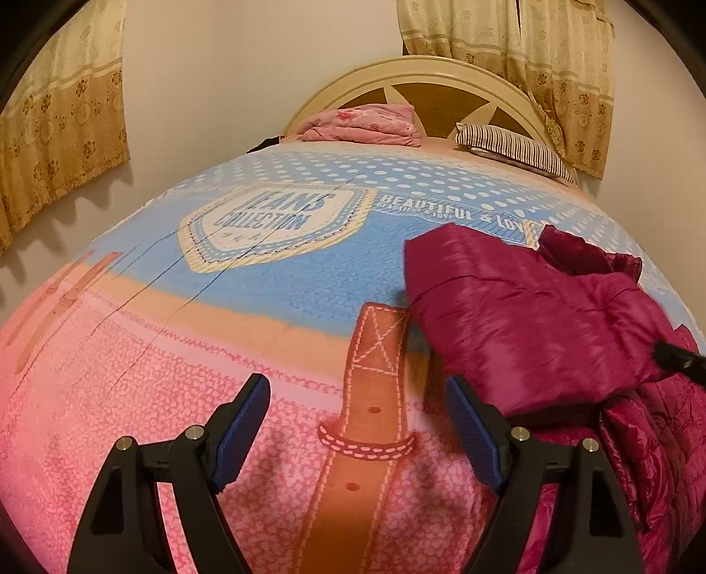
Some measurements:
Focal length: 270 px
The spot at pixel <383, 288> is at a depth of 0.269 m.
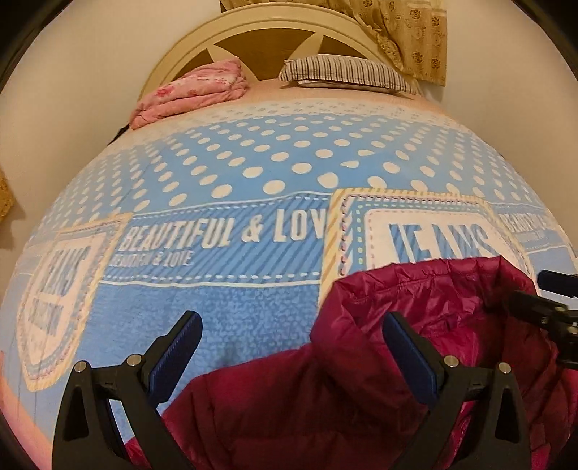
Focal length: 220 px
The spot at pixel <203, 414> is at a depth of 0.101 m.
